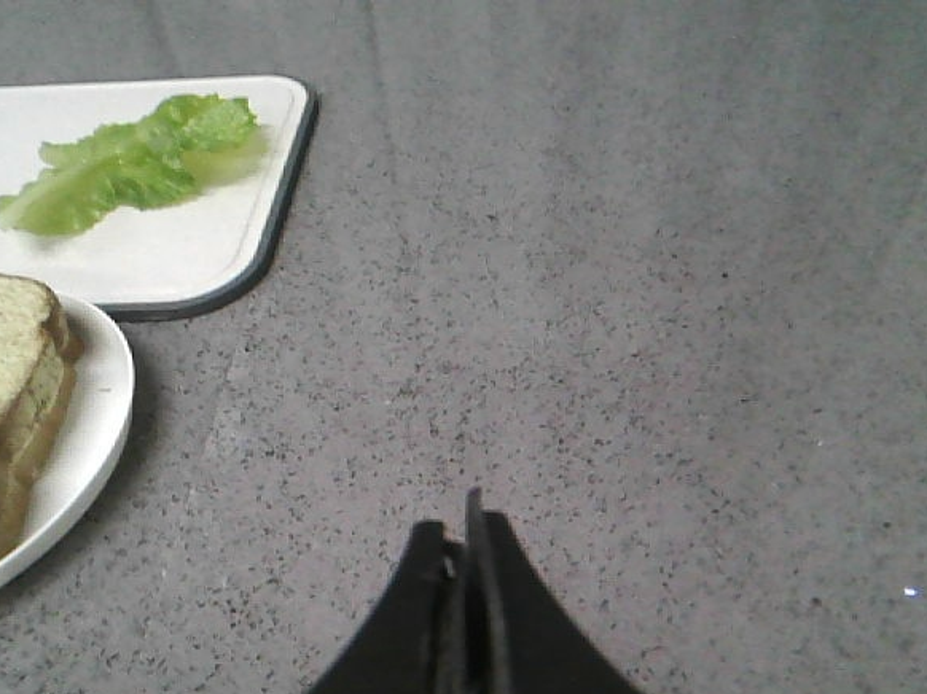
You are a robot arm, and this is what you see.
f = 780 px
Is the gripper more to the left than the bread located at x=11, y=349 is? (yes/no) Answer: No.
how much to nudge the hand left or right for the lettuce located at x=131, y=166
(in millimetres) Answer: 186 mm to the left.
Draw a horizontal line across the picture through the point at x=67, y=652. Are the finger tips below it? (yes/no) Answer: No.
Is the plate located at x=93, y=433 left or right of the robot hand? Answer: Left.
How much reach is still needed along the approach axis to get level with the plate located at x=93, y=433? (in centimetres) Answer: 20.0 cm.
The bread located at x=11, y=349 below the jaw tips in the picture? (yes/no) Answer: No.
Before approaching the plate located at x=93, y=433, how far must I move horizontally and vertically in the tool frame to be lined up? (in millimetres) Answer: 153 mm to the left and 73 mm down.
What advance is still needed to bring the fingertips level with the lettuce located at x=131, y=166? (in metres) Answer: 0.363 m.
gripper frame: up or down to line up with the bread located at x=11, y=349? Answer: Down.
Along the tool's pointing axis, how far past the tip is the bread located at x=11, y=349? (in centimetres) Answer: 20.7 cm.
